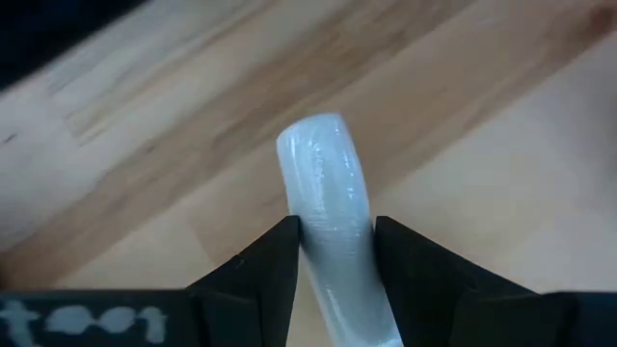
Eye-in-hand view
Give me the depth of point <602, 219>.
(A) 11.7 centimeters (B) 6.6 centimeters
A
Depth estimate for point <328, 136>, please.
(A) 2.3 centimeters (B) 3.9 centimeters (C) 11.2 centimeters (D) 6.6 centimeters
C
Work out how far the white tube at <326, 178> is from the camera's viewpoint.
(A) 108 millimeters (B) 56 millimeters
A
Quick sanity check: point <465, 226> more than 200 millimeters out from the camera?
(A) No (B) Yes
A
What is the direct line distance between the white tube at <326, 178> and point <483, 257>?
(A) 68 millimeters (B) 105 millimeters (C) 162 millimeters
A
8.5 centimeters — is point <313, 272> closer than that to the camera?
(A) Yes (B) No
B
